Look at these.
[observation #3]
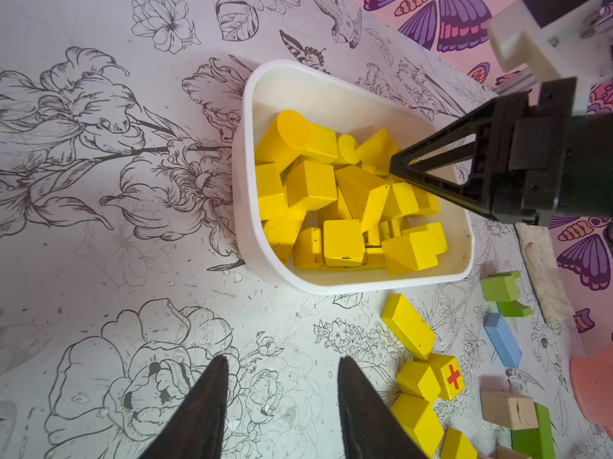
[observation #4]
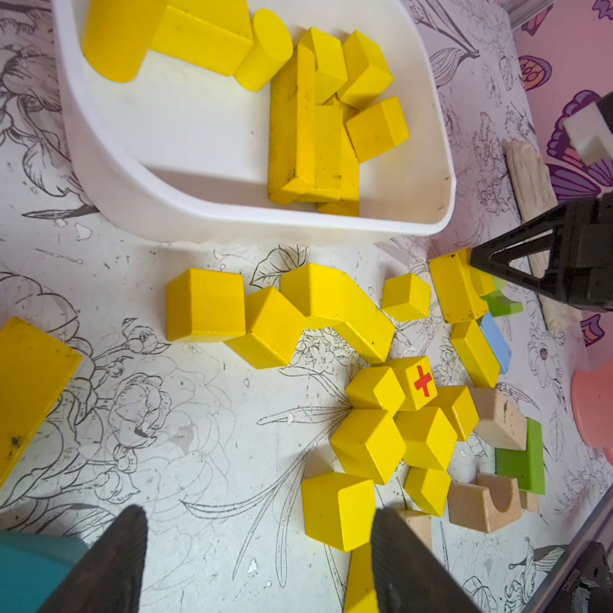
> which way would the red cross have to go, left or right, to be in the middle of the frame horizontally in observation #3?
Left.
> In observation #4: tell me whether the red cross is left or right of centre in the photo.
Right.
